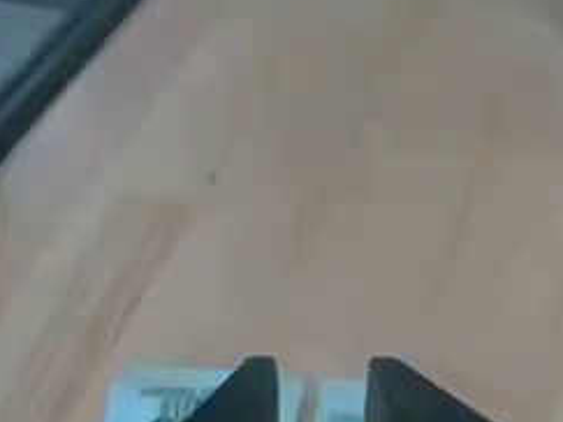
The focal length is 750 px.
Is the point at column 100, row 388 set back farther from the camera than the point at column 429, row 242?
No
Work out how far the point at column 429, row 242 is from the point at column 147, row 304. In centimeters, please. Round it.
Straight line: 10 centimeters.
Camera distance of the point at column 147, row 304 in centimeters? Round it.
About 26 centimeters from the camera.
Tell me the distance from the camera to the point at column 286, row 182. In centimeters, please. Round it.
The point at column 286, row 182 sits about 30 centimeters away.
